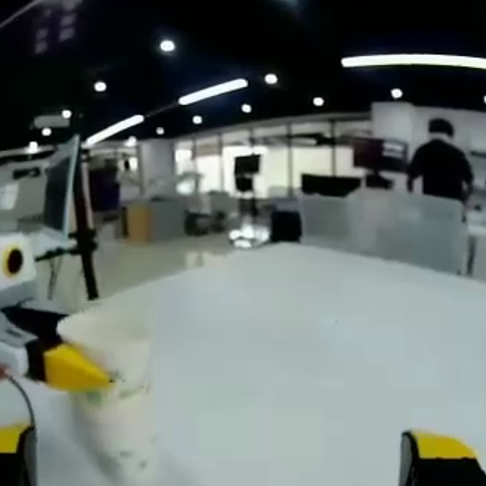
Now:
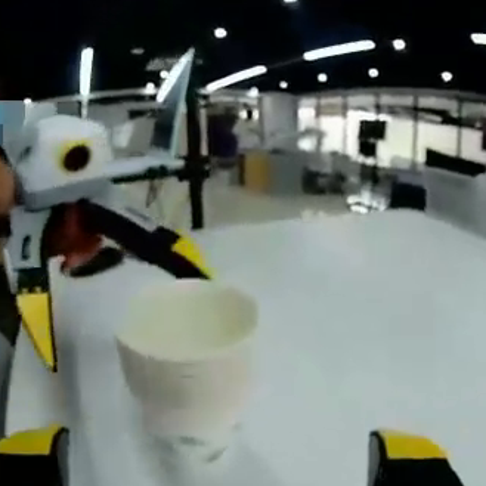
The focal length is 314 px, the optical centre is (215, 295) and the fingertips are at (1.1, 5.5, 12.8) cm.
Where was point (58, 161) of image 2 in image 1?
[1, 267]
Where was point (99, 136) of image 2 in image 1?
[25, 240]
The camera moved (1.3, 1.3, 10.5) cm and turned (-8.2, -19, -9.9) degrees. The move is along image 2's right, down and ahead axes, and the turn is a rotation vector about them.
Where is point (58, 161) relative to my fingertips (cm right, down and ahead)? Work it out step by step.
Match in image 1: (1, 267)
Lens distortion: too large to triangulate
Estimated depth ~ 18.6 cm
Right of the camera ~ -11.0 cm
Down from the camera ~ -9.4 cm
Offset = (right, down, depth) - fingertips = (-11.0, -9.4, 18.6) - (1.1, 5.5, 12.8) = (-12.1, -14.9, 5.8) cm
Between the fingers? no
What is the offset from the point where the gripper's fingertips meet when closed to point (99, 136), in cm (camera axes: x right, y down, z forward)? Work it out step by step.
Match in image 1: (25, 240)
Lens distortion: too large to triangulate
Estimated depth ~ 19.4 cm
Right of the camera ~ -8.3 cm
Down from the camera ~ -11.5 cm
Offset = (right, down, depth) - fingertips = (-8.3, -11.5, 19.4) - (1.1, 5.5, 12.8) = (-9.4, -17.0, 6.6) cm
Between the fingers? no
